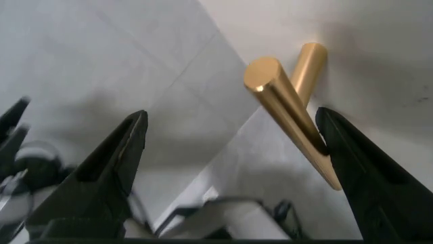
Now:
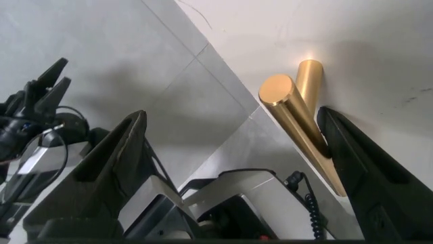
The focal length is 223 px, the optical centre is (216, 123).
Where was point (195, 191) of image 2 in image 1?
[182, 219]
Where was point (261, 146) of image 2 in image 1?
[250, 163]
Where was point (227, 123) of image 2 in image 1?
[215, 140]
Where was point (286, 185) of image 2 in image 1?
[273, 216]
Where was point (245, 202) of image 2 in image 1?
[230, 235]
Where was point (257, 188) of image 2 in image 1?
[243, 220]
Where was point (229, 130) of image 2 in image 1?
[217, 147]
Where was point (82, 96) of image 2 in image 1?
[52, 129]
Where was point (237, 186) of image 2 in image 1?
[223, 217]
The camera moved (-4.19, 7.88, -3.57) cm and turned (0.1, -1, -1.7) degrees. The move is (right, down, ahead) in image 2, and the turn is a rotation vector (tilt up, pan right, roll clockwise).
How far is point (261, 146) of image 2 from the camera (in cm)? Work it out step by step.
In image 1: (250, 163)
Lens distortion: small
Corrected for the turn = (250, 163) rotated by (-0.1, 1, 1.7) degrees = (253, 165)
Parallax in y = 165 - 146 = 19 px
Pixels from centre = 165 - 123 = 42 px
Depth = (focal length * move down - pixels from centre * move ahead) / parallax = (223 * 7.88 - 42 * (-3.57)) / 19 = (1757.24 - (-149.94)) / 19 = 1907.18 / 19 = 100.4 cm
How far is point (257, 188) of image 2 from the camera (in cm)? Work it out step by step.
In image 1: (243, 220)
Lens distortion: small
Corrected for the turn = (243, 220) rotated by (-0.1, 1, 1.7) degrees = (244, 221)
Parallax in y = 221 - 188 = 33 px
Pixels from centre = 221 - 123 = 98 px
Depth = (focal length * move down - pixels from centre * move ahead) / parallax = (223 * 7.88 - 98 * (-3.57)) / 33 = (1757.24 - (-349.86)) / 33 = 2107.1 / 33 = 63.9 cm
